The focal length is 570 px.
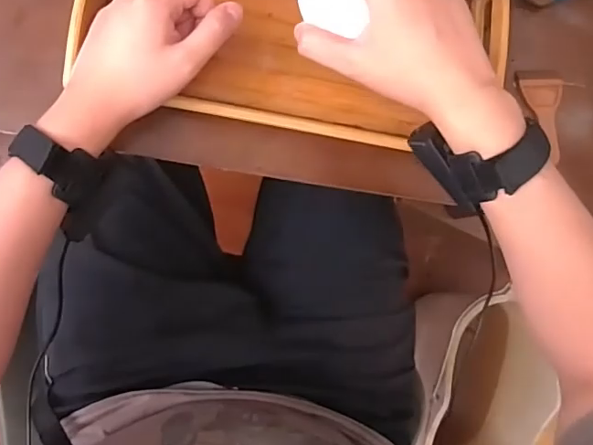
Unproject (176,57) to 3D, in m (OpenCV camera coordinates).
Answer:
(-0.077, -0.105, 0.344)

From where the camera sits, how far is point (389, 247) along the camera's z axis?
2.068 ft

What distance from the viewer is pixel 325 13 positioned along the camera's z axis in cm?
35.8

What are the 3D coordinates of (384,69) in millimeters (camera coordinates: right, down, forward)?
(54, -93, 335)

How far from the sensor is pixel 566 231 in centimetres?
32.4

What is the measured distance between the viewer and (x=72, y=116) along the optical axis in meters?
0.33

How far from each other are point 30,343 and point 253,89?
0.37 m

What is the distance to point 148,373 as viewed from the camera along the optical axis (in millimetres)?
491

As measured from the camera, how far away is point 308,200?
1.939 ft

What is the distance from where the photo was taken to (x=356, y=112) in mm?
470

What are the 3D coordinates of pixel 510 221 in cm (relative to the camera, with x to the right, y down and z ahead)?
(13.7, 0.1, 34.5)

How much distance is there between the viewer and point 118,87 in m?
0.34

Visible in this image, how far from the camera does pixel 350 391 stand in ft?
1.77
